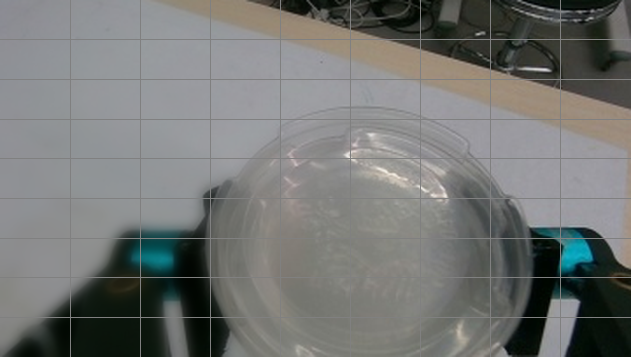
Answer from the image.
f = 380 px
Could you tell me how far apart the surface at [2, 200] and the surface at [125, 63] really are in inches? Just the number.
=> 6.6
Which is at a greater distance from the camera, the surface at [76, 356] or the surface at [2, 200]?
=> surface at [2, 200]
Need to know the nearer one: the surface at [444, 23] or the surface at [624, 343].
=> surface at [624, 343]
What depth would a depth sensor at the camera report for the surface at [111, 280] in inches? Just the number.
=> 2.6
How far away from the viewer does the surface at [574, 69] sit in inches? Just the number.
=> 54.0
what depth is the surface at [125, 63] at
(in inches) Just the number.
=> 14.7
